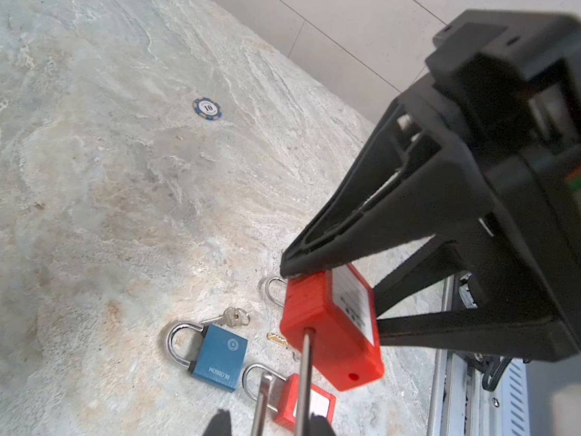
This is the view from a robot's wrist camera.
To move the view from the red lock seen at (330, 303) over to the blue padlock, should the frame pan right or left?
left

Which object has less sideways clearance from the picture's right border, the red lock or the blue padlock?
the red lock

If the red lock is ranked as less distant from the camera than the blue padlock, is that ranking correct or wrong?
correct

